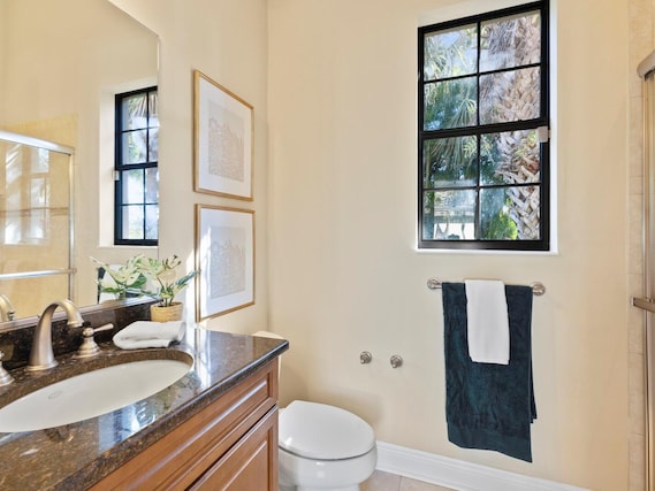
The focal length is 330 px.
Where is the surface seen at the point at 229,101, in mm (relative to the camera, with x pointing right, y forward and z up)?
(-489, 1641, 721)

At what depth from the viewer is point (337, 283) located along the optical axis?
1.84 m

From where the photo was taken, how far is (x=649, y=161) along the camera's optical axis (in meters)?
1.33

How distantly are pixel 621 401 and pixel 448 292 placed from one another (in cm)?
84

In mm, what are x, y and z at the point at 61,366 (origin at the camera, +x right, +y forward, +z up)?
(-685, 850, -312)

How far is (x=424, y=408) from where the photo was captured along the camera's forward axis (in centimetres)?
168

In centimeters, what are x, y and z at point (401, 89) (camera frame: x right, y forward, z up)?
(39, 171, 82)

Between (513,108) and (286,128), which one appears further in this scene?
(286,128)

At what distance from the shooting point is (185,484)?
686 millimetres

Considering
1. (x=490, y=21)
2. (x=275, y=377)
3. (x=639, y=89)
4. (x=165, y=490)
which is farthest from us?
(x=490, y=21)

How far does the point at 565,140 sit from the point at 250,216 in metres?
1.58

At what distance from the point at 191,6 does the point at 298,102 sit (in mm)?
672

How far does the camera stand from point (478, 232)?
5.45ft

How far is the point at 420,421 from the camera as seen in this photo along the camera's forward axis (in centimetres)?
169

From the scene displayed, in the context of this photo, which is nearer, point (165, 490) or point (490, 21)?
point (165, 490)

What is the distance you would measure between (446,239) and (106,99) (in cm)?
158

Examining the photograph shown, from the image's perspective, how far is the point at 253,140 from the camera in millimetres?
1855

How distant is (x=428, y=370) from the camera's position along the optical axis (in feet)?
5.48

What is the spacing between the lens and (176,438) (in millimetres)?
660

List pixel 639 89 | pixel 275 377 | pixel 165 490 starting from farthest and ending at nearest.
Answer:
pixel 639 89 > pixel 275 377 > pixel 165 490

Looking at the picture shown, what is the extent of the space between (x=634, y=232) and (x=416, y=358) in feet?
3.63

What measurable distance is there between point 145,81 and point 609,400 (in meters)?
2.34
